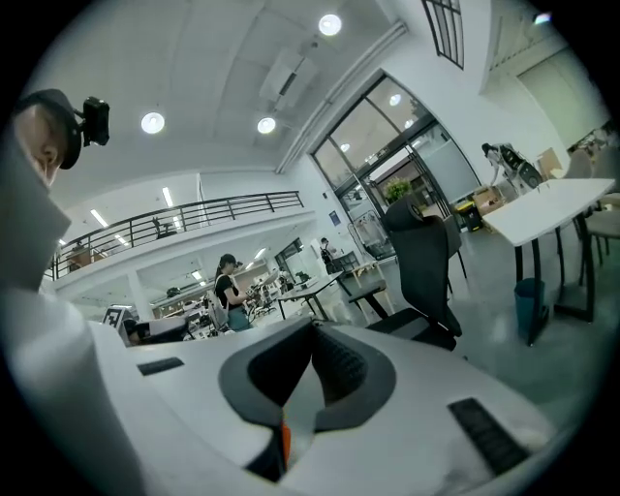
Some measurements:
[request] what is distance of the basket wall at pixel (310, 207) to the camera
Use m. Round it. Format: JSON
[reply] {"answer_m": null}
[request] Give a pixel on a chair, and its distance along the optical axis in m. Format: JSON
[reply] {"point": [424, 261], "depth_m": 0.6}
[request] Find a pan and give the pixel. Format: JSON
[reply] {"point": null}
